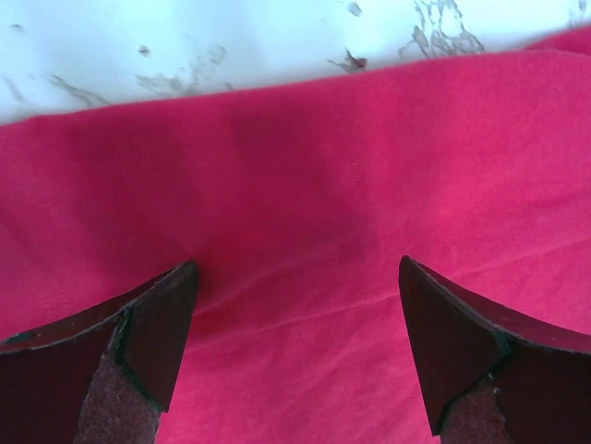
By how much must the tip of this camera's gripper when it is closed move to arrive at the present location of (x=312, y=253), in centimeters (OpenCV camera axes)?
(0.7, -0.5, 0.9)

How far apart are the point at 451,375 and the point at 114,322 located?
0.088m

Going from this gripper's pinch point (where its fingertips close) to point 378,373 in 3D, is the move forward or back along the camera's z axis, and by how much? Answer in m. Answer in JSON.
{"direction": "forward", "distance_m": 0.042}

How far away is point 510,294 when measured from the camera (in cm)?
19.5

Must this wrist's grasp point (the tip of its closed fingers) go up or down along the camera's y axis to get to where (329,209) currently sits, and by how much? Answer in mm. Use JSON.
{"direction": "up", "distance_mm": 24}

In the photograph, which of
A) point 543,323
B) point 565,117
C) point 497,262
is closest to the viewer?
point 543,323

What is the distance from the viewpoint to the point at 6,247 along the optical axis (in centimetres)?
13.2

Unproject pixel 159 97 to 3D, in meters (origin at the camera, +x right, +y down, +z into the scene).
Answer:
(-0.052, -0.046, 0.133)

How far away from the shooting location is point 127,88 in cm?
13.0

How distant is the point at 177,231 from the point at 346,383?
0.118 meters

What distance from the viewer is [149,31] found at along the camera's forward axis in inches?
4.94

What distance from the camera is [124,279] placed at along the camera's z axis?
146mm

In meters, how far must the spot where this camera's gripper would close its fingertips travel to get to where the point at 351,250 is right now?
0.028

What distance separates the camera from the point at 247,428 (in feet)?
0.613

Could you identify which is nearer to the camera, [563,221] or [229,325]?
[229,325]

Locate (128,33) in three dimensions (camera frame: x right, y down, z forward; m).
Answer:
(-0.060, -0.066, 0.124)

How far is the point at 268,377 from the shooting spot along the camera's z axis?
17.9 cm

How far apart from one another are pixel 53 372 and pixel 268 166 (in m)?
0.095

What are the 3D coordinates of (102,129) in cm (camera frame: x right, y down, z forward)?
(-6.8, -3.2, 12.3)

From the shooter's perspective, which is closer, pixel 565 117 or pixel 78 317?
pixel 78 317

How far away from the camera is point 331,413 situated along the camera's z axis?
0.639 feet

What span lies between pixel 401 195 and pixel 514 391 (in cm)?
9.6

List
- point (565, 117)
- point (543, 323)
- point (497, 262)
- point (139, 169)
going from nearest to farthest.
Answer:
1. point (543, 323)
2. point (139, 169)
3. point (565, 117)
4. point (497, 262)

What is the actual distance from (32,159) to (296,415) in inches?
6.59

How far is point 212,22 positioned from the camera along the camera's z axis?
0.422 ft

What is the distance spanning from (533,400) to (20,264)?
164 millimetres

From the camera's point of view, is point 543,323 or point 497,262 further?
point 497,262
